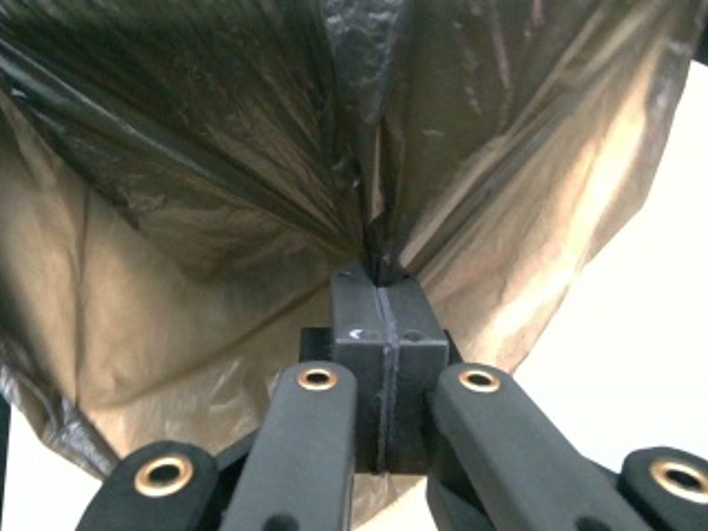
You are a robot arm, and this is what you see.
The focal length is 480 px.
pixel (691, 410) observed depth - 22.7 centimetres
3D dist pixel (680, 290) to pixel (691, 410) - 7.6 centimetres
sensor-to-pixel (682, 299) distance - 27.2 centimetres
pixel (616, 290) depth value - 27.6 centimetres
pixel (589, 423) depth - 22.3 centimetres
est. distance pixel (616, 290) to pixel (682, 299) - 3.3 centimetres
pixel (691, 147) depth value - 37.1 centimetres
